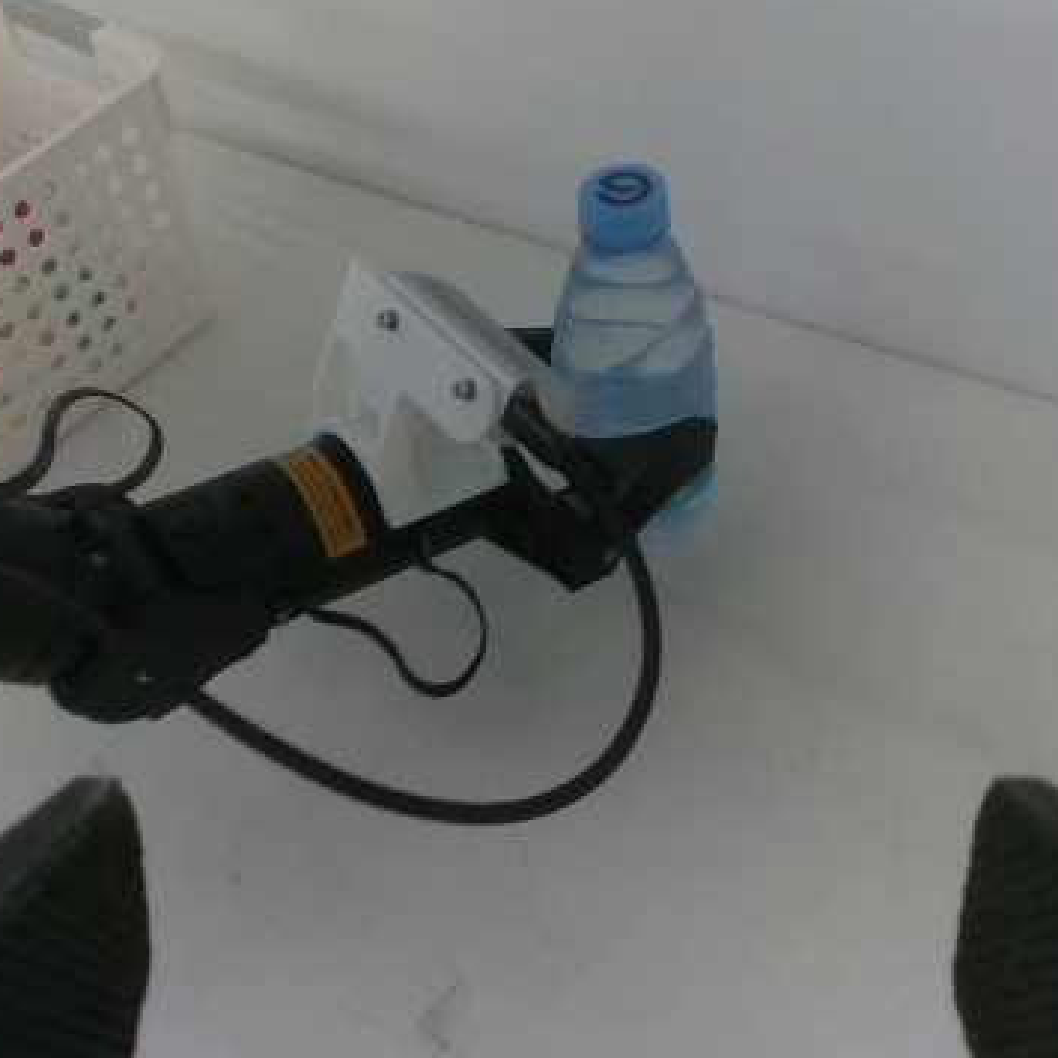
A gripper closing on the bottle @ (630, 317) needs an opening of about 51 mm.
